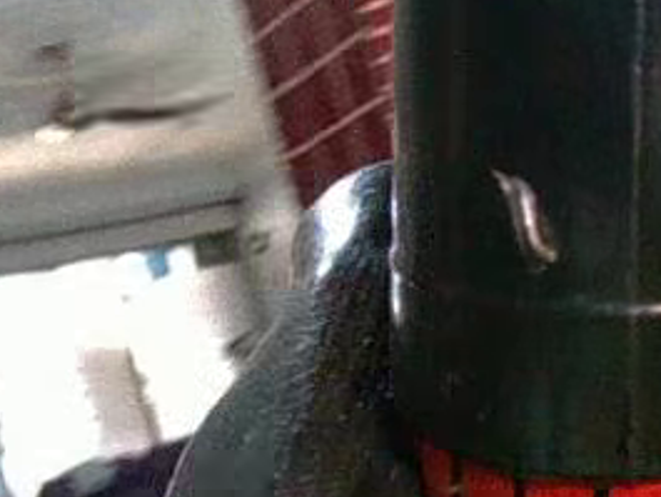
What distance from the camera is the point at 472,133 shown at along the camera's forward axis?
0.057 meters

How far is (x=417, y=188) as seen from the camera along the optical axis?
6.0cm

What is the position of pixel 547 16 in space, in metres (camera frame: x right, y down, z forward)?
(0.012, -0.013, 0.055)

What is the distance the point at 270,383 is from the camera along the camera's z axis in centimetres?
6.7

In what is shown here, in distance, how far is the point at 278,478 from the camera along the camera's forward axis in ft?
0.199

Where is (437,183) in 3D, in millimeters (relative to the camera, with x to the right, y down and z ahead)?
(6, -4, 59)

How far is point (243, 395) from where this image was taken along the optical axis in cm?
6.8

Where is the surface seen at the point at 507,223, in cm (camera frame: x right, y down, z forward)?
(1.0, -0.1, 5.6)

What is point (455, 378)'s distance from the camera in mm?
59

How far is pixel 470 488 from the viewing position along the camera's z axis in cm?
6.0

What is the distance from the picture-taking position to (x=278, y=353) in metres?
0.069

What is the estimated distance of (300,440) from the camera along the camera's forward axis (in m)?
0.062
